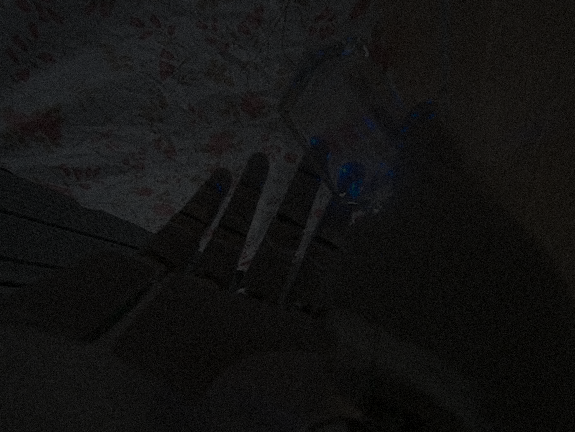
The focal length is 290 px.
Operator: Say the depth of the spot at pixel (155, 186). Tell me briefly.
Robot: The spot at pixel (155, 186) sits about 76 cm away.
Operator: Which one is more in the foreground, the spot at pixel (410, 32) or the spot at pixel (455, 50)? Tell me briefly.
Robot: It's the spot at pixel (455, 50).
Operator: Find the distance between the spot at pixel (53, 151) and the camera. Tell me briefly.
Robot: Looks like 60 cm.
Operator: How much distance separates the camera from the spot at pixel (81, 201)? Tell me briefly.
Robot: It's about 73 cm away.
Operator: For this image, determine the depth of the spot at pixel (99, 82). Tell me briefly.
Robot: It's 53 cm away.
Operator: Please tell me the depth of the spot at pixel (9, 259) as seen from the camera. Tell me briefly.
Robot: Around 113 cm.
